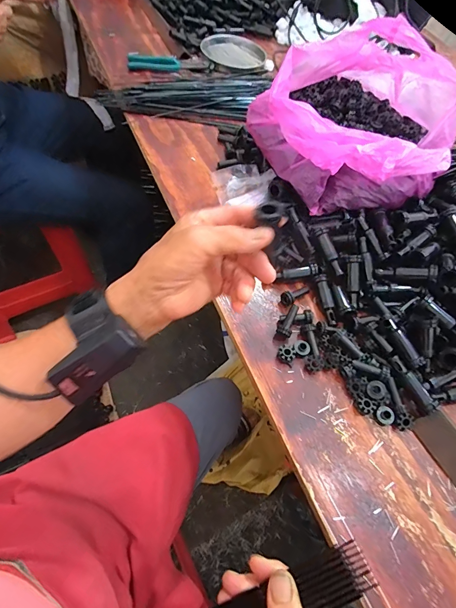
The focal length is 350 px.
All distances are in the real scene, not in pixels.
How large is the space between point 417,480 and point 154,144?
1.872 ft

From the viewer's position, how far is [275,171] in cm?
48.9

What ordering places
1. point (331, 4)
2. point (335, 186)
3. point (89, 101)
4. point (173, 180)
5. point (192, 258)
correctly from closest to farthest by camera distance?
point (192, 258), point (335, 186), point (173, 180), point (331, 4), point (89, 101)

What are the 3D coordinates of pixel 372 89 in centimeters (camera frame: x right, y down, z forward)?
(21.7, -32.1, 52.2)

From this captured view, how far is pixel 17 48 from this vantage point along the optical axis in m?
0.991

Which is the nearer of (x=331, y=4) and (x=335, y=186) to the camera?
(x=335, y=186)

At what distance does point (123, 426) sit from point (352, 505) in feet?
1.005

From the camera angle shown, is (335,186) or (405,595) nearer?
(405,595)

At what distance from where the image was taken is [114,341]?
0.242 m

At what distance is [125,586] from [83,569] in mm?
107

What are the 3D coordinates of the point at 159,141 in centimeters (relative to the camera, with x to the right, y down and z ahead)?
(-11.0, -26.0, 56.5)

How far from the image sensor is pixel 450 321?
384mm

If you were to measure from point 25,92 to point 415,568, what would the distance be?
1129 millimetres

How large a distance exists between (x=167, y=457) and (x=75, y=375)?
0.279 m

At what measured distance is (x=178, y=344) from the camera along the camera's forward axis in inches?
45.19

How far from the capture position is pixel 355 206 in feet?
1.505

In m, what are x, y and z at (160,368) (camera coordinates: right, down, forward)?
(-0.219, 0.212, 1.134)

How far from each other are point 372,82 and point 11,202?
714 mm

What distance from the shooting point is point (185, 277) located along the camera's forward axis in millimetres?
279

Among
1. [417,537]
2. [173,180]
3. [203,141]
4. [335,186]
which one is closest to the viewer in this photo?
[417,537]

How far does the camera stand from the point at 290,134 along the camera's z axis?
0.426m

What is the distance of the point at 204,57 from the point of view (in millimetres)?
706
